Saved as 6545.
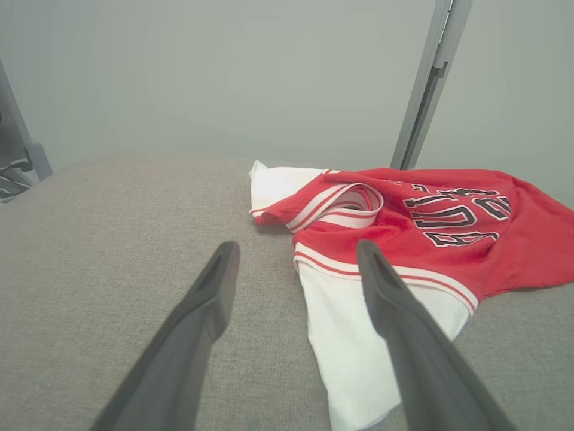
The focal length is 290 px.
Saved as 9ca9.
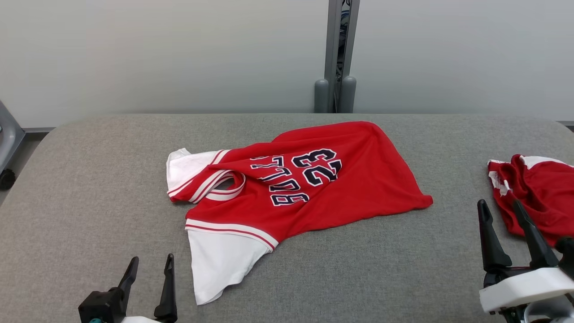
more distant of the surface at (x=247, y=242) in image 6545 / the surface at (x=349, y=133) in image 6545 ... The surface at (x=349, y=133) in image 6545
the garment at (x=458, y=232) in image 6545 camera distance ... 29.5 cm
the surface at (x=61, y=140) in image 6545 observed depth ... 77.2 cm
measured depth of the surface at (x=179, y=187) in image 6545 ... 37.3 cm
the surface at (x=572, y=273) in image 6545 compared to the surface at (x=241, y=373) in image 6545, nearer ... The surface at (x=241, y=373) in image 6545
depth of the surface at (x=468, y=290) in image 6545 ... 22.1 cm
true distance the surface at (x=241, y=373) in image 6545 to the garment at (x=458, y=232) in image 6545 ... 24.3 cm
